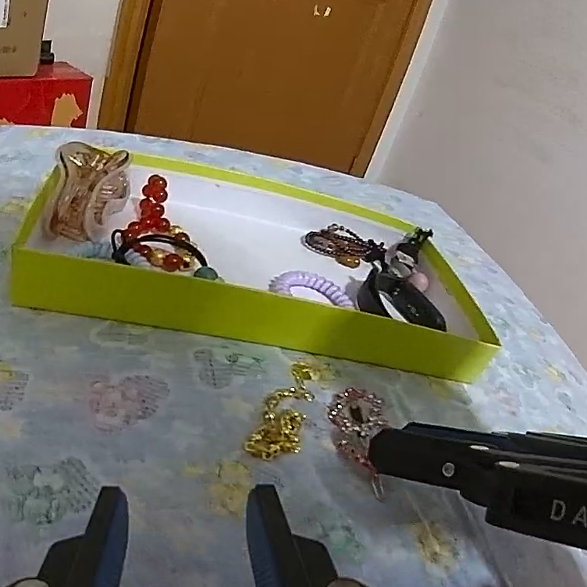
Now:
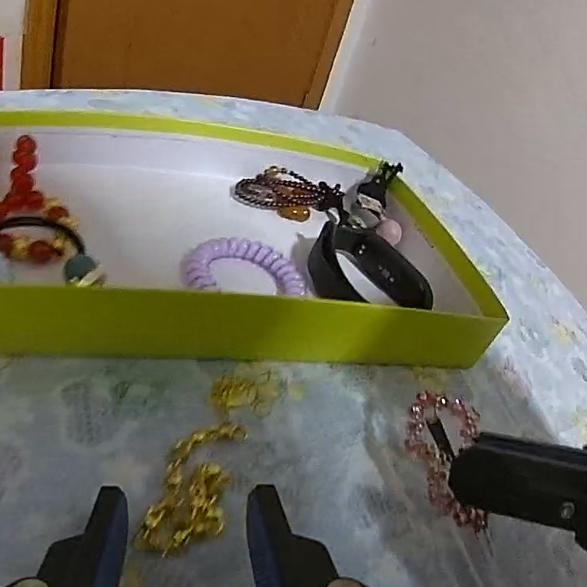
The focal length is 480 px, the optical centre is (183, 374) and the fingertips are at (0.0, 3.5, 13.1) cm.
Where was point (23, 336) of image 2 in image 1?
[168, 312]
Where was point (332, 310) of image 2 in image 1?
[372, 321]
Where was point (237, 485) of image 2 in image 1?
[309, 425]
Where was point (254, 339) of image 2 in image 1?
[319, 339]
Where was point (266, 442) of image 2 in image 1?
[327, 406]
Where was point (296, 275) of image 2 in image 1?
[349, 302]
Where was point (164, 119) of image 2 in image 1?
[248, 176]
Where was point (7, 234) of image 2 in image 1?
[147, 245]
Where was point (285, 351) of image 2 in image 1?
[338, 350]
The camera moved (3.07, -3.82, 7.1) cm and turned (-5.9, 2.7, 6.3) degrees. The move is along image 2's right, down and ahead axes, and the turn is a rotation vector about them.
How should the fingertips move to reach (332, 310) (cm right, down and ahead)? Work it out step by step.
In image 1: (372, 321)
Lens distortion: small
Without the rotation = (372, 321) rotated by (5.9, -2.7, -6.3) degrees = (340, 252)
Disparity in y = 252 - 310 = -58 px
Pixels from centre = 252 - 374 = -122 px
Depth = (focal length * move down - pixels from centre * move ahead) / disparity = (480 * (-3.82) - (-122) * 7.1) / (-58) = (-1833.6 - (-866.2)) / (-58) = -967.4 / (-58) = 16.7 cm
Right of the camera ≈ 5.3 cm
Down from the camera ≈ -2.3 cm
Offset = (right, down, depth) - fingertips = (5.3, -2.3, 16.7) - (0.0, 3.5, 13.1) = (5.3, -5.8, 3.6) cm
Between the fingers? no
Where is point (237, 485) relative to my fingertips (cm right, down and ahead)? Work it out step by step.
In image 1: (309, 425)
Lens distortion: small
Without the rotation = (309, 425) rotated by (5.9, -2.7, -6.3) degrees = (287, 363)
Disparity in y = 363 - 485 = -122 px
Pixels from centre = 363 - 374 = -11 px
Depth = (focal length * move down - pixels from centre * move ahead) / disparity = (480 * (-3.82) - (-11) * 7.1) / (-122) = (-1833.6 - (-78.1)) / (-122) = -1755.5 / (-122) = 14.4 cm
Right of the camera = (x - centre x) * depth / focal length = (237 - 183) * 14.4 / 480 = 1.6 cm
Down from the camera = (y - centre y) * depth / focal length = (485 - 374) * 14.4 / 480 = 3.3 cm
Offset = (right, down, depth) - fingertips = (1.6, 3.3, 14.4) - (0.0, 3.5, 13.1) = (1.6, -0.2, 1.3) cm
Between the fingers? maybe
